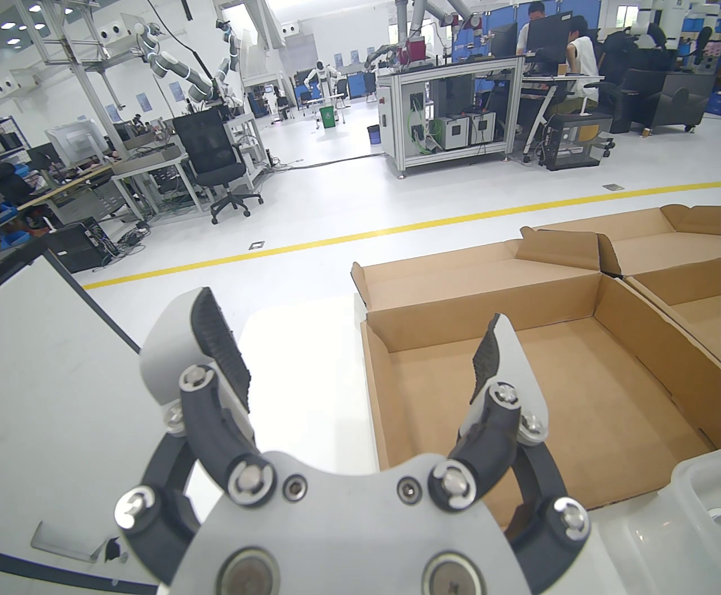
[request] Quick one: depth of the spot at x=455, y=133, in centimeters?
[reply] 268.5
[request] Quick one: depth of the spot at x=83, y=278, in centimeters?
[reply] 240.9
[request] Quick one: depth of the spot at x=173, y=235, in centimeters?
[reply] 278.7
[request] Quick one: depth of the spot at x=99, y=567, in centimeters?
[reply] 29.6
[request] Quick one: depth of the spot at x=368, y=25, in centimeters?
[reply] 471.2
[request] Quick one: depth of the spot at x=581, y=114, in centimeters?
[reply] 227.4
